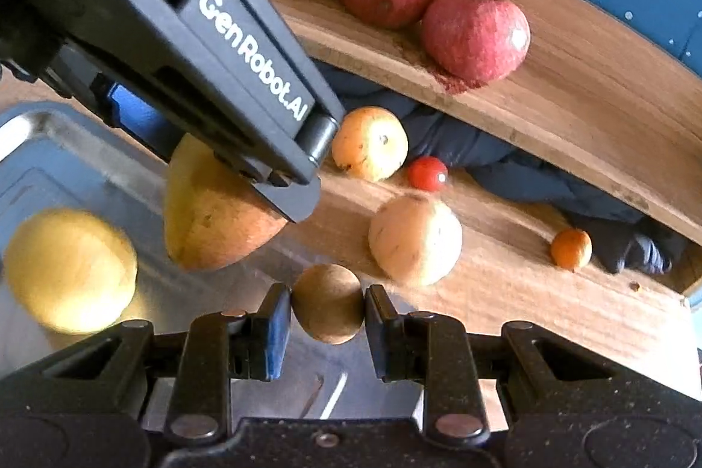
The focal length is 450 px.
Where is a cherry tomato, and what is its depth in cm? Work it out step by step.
Pixel: (428, 173)
Edge pixels: (407, 173), (447, 173)
Span in pixels = 447 - 407 = 40 px
Physical span ~ 2.6 cm
Depth = focal length * physical span / span in pixels = 450 * 2.6 / 40 = 29.2 cm
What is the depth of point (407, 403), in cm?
19.4
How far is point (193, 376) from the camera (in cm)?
6.9
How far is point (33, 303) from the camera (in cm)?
15.5
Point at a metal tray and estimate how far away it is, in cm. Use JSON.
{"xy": [43, 155], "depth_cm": 24.1}
